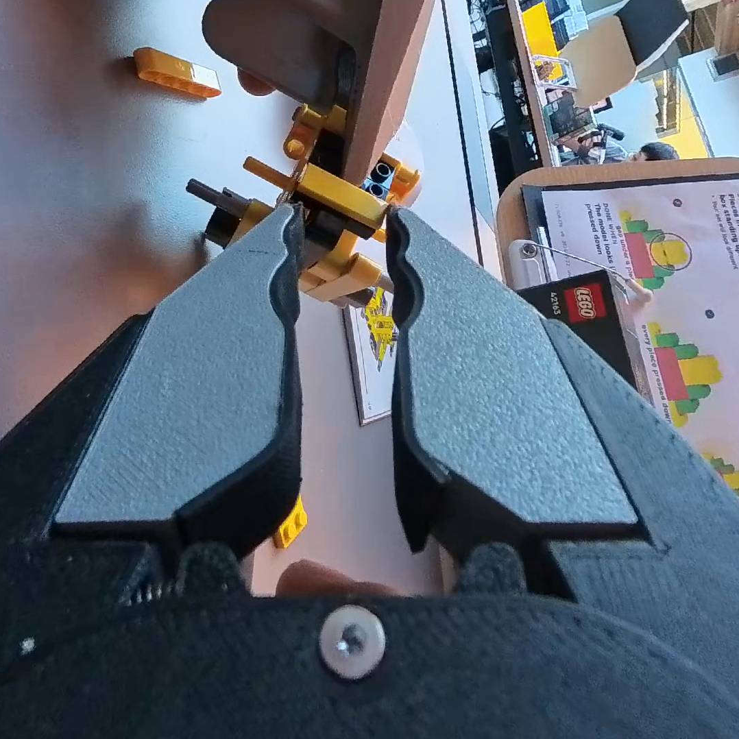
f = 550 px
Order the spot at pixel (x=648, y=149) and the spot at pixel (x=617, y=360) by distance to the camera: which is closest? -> the spot at pixel (x=617, y=360)
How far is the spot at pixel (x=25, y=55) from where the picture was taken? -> 128 mm
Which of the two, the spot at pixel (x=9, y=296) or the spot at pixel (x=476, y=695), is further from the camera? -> the spot at pixel (x=9, y=296)
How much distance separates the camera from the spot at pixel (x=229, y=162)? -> 203 mm
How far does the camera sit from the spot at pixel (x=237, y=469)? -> 72 mm
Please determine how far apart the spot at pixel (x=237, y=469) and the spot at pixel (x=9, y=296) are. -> 89 mm
